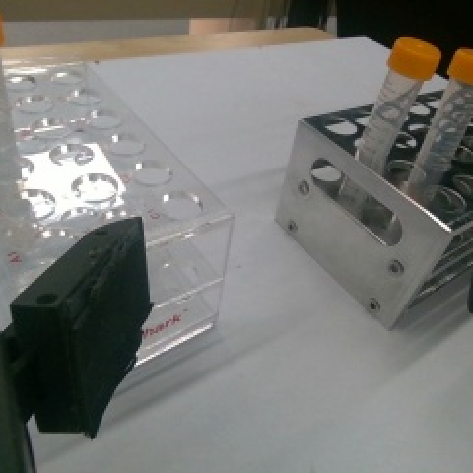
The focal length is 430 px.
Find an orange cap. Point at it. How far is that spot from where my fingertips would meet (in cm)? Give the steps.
Where the fingertips would meet: at (304, 244), depth ≈ 11.2 cm
Orange cap: at (414, 56), depth ≈ 18.1 cm
Ahead = object depth − fingertip depth = 18.1 − 11.2 = 6.9 cm
Right of the fingertips ≈ 5.3 cm
Down from the fingertips ≈ -7.9 cm
Total distance = √(ahead² + right² + down²) = √(6.9² + 5.3² + (-7.9)²) = 11.8 cm
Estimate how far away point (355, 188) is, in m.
0.226
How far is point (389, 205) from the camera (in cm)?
20.3
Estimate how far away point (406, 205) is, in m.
0.196
